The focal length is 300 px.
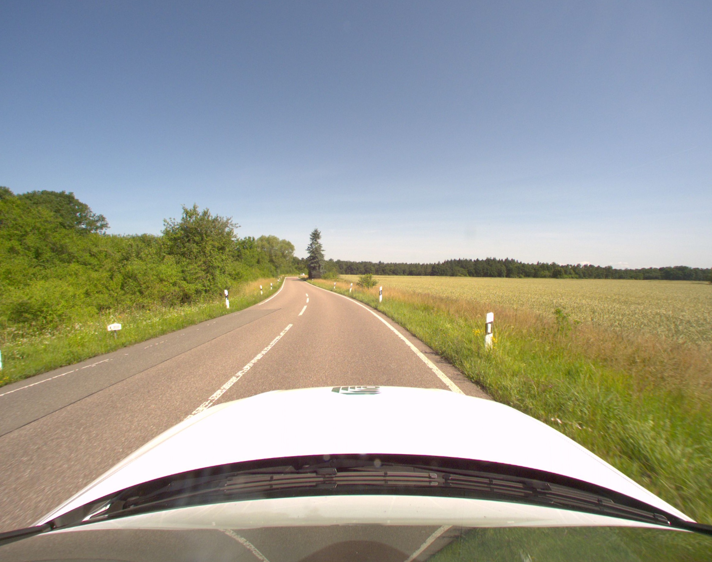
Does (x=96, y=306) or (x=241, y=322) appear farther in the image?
(x=96, y=306)

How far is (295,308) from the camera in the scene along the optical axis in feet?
48.8

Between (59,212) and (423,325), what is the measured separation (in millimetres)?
79096

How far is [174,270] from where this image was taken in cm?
1499

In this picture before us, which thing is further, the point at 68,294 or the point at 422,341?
the point at 68,294

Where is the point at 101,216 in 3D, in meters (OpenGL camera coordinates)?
(-64.09, 15.96, -72.84)

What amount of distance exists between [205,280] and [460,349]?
56.2 ft

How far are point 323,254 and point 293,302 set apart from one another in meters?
61.5

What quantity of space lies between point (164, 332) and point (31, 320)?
320 cm

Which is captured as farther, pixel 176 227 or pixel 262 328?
pixel 176 227

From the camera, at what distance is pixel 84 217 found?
212 ft

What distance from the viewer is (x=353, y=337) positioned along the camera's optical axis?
7384mm

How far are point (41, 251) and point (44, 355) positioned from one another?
935 inches

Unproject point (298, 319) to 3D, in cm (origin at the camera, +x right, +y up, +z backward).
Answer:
(-215, -140, -1085)

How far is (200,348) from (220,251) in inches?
557

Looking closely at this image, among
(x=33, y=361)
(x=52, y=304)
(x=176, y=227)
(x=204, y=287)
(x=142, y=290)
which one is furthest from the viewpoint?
(x=176, y=227)

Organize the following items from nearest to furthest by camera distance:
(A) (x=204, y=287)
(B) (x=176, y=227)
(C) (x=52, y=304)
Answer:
(C) (x=52, y=304) → (A) (x=204, y=287) → (B) (x=176, y=227)

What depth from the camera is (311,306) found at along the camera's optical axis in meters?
15.2

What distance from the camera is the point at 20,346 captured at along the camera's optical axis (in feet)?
19.7

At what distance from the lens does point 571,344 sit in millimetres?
6097

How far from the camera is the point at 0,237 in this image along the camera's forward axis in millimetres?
20738

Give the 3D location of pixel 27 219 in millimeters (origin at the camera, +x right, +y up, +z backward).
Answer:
(-25959, 4768, -22783)

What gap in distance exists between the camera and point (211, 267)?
18.6 metres
